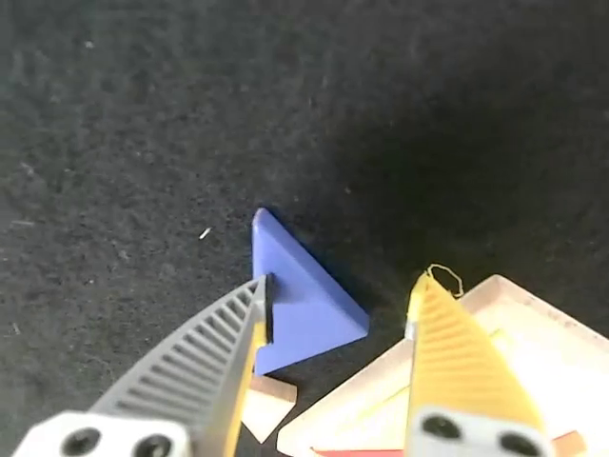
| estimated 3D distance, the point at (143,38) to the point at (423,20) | 0.060 m. |
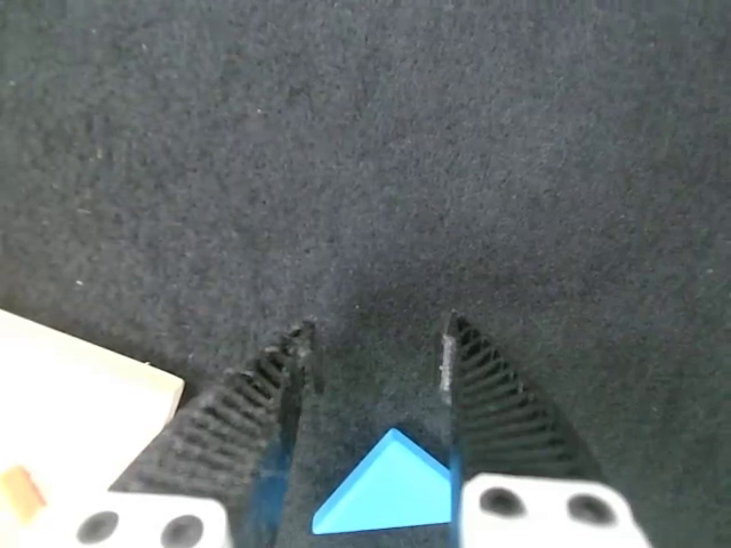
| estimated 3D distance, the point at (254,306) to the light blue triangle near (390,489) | 0.060 m. |
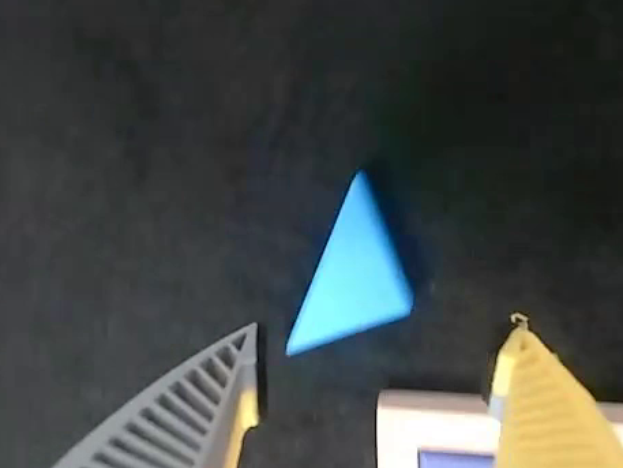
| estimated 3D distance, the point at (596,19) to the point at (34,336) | 0.193 m. |
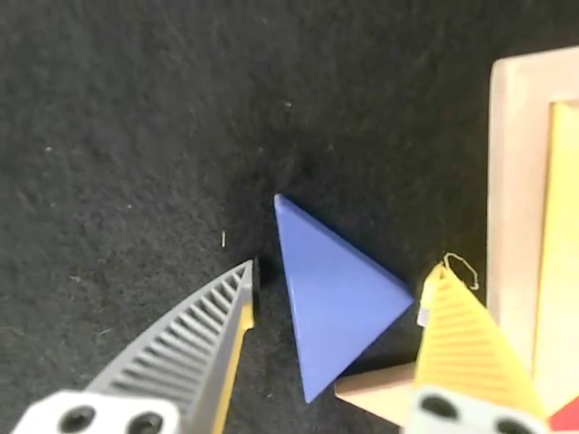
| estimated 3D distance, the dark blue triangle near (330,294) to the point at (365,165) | 0.039 m. |
